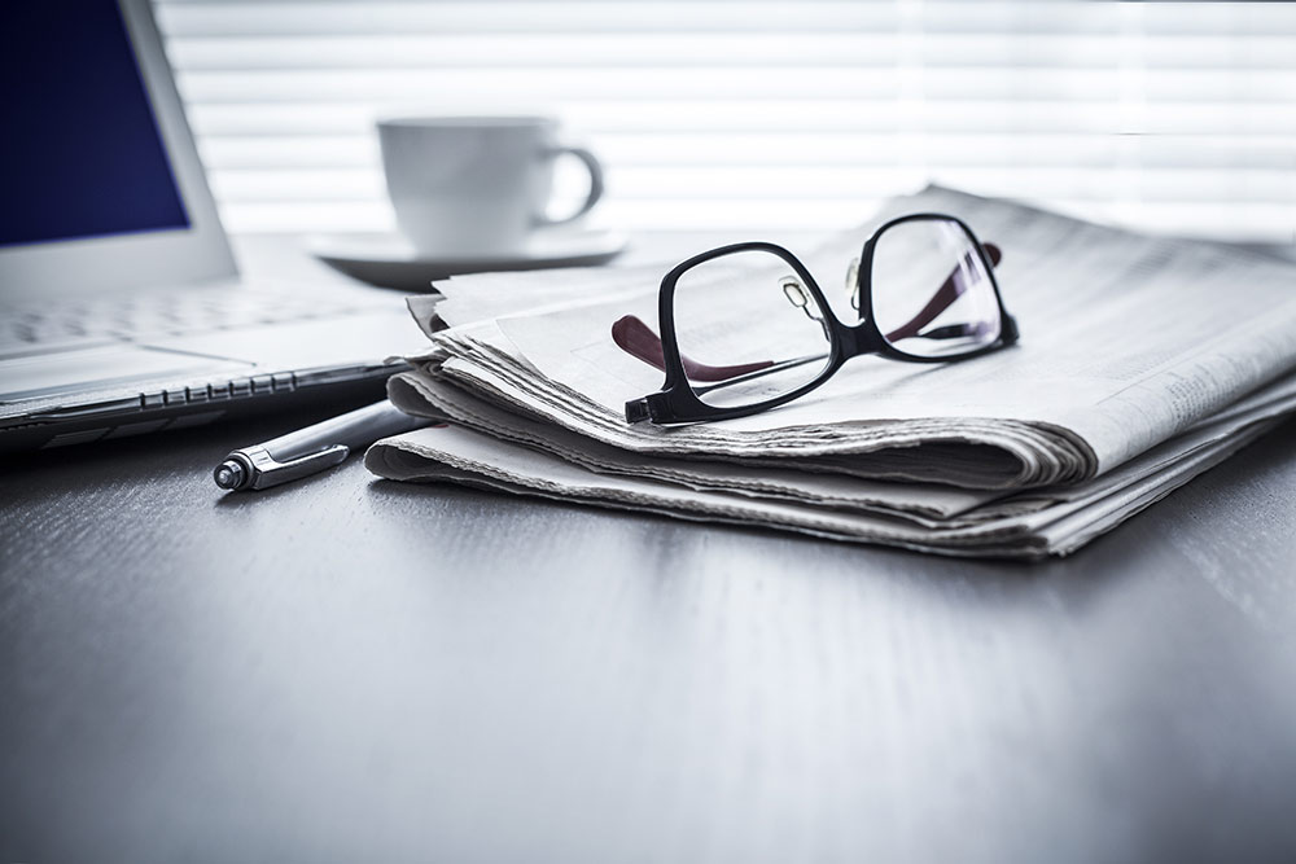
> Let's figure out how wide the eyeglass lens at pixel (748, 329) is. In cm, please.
5.2
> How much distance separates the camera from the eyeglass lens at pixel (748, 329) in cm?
61.3
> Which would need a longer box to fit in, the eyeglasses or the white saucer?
white saucer
